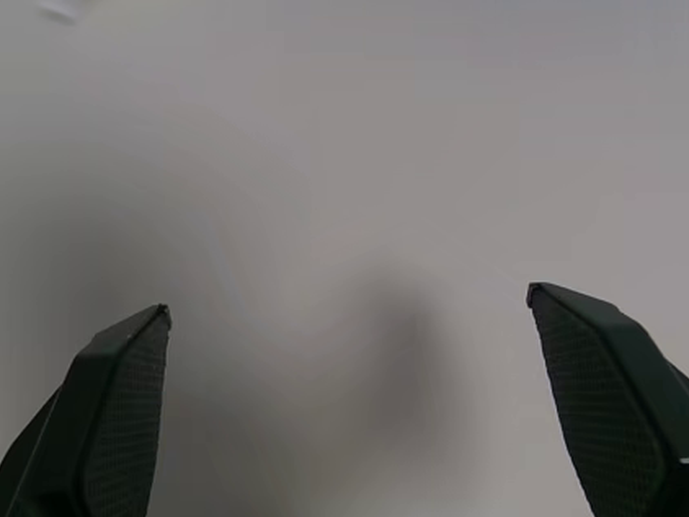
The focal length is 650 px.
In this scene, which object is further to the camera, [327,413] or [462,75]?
[462,75]

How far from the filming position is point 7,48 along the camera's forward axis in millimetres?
204

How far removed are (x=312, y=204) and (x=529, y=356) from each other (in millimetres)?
73

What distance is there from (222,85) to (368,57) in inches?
1.85

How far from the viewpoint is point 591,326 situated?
102mm

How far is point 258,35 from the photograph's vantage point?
21.0 cm

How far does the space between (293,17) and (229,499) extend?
15.1 cm

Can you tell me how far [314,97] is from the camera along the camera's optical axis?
20.1 centimetres

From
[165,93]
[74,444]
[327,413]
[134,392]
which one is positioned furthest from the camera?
[165,93]

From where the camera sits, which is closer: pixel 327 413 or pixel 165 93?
pixel 327 413

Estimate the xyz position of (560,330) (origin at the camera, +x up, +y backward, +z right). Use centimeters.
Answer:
(-1.3, -11.5, 3.8)

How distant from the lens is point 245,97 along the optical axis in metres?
0.200

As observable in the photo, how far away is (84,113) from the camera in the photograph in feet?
0.641

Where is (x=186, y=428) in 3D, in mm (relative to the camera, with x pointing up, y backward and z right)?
(-43, -159, -40)

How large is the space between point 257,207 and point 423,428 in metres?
0.077

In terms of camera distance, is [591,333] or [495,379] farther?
[495,379]

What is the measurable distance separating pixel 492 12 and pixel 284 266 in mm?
112

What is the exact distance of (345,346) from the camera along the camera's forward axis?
17.0cm

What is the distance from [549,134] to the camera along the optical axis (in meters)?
0.199

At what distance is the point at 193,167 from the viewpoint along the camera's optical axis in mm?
190

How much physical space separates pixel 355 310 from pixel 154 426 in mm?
75

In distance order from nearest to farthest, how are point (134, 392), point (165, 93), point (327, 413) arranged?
point (134, 392) → point (327, 413) → point (165, 93)

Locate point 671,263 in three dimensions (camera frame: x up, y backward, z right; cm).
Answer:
(-0.1, -18.4, 9.1)
